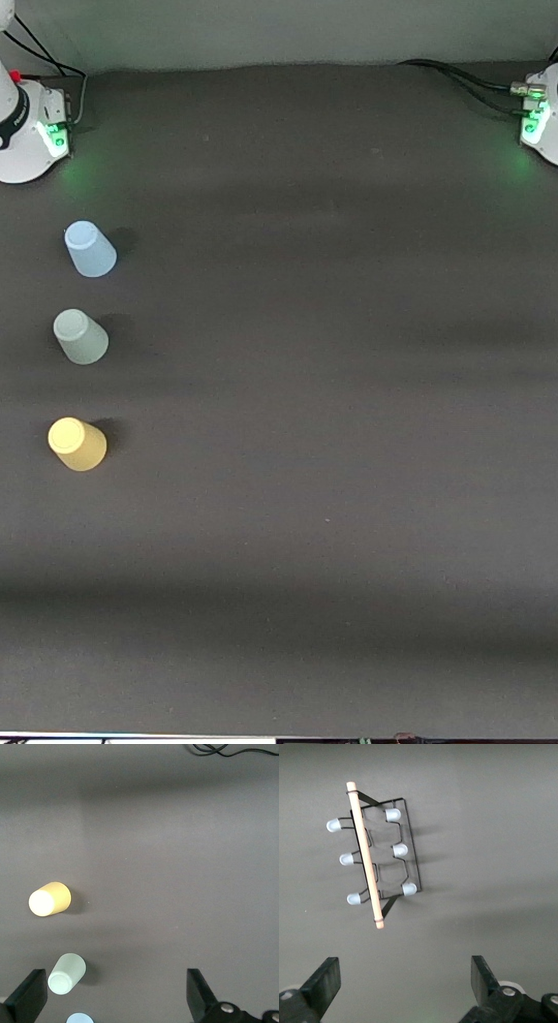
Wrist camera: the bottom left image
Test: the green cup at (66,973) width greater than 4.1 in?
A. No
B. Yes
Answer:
A
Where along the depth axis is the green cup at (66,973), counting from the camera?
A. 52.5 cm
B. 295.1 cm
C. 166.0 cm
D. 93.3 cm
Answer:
A
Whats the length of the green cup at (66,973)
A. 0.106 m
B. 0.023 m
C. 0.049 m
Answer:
A
